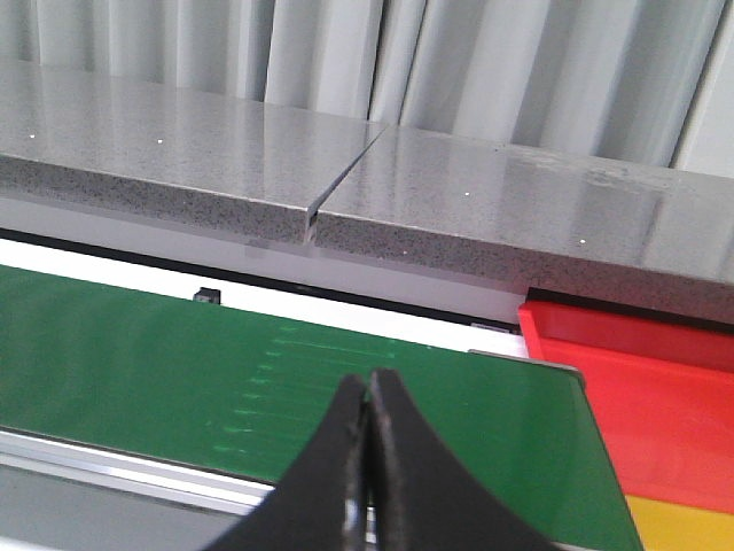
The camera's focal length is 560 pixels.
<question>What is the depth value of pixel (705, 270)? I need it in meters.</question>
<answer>Approx. 0.527 m.</answer>
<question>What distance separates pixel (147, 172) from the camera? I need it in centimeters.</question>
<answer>Approx. 57.9 cm.</answer>
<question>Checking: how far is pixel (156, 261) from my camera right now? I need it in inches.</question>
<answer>Approx. 23.7 in.</answer>
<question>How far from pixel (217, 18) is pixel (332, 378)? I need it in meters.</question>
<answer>Approx. 1.015 m.</answer>
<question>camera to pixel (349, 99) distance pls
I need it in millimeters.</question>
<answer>Approx. 1132 mm.</answer>
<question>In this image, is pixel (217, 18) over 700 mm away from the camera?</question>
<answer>Yep.</answer>
